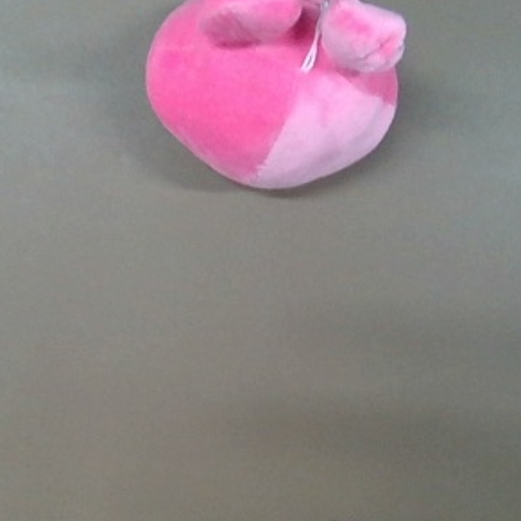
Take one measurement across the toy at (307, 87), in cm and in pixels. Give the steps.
True size ≈ 17.7 cm
Edge pixels: (148, 67), (396, 99)
Size in pixels = √((396 - 148)² + (99 - 67)²) = 250 px
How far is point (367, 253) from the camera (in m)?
0.589
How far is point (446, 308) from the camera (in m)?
0.591
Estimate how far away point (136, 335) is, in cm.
61.5
